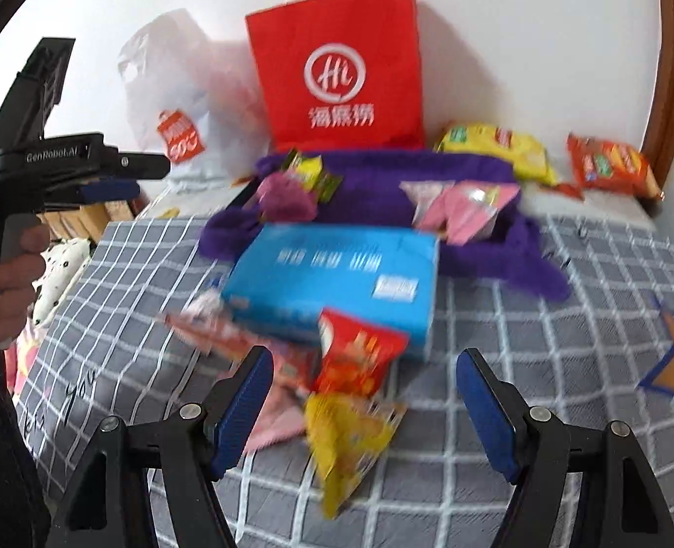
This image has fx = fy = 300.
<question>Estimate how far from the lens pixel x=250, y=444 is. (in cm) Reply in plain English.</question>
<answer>17.1 cm from the camera.</answer>
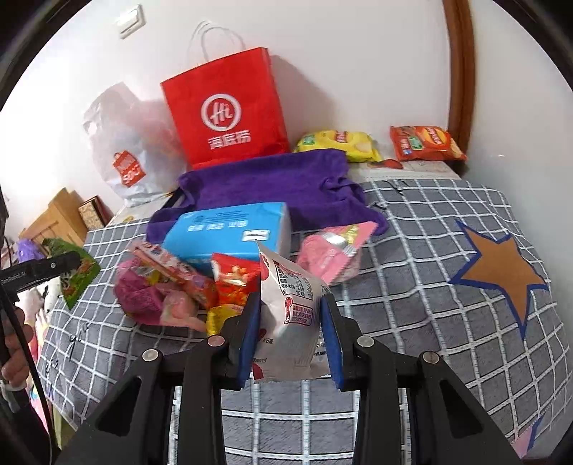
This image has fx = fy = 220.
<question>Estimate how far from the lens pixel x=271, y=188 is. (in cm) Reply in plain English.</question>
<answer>39.8 cm from the camera.</answer>
